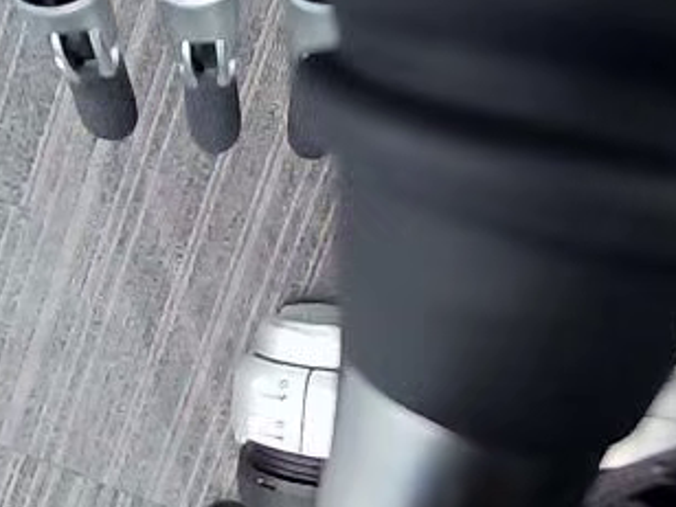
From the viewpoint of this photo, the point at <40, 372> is 54 cm away.
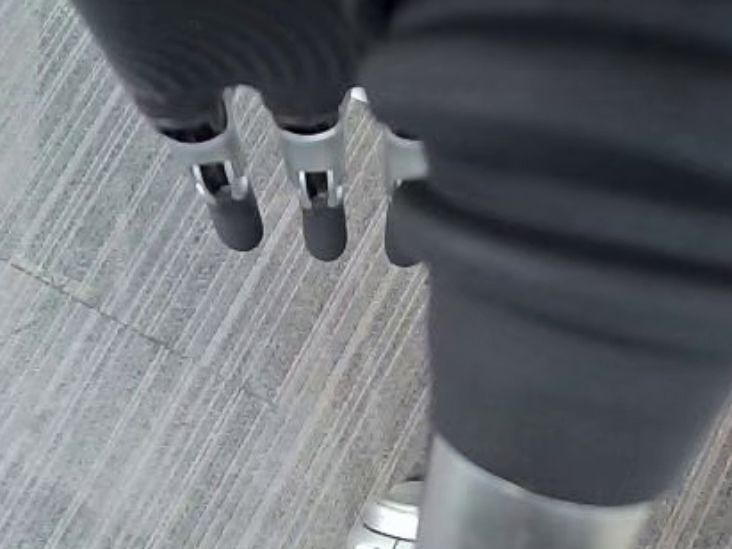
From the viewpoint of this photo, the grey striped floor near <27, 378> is 60 cm away.
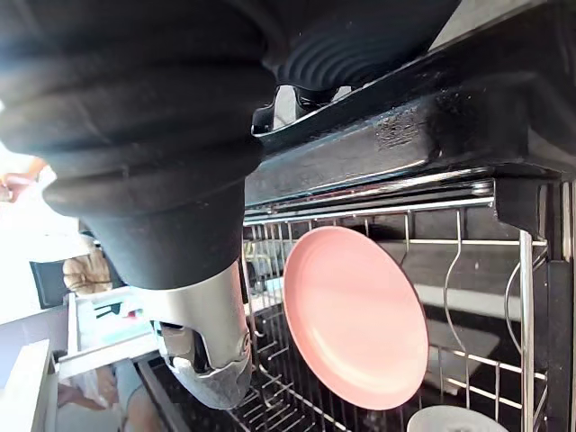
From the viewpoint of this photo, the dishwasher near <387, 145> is 7 cm away.
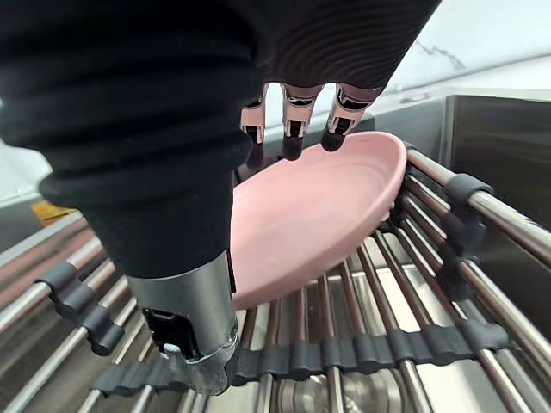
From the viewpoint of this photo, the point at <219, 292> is 6 cm away.
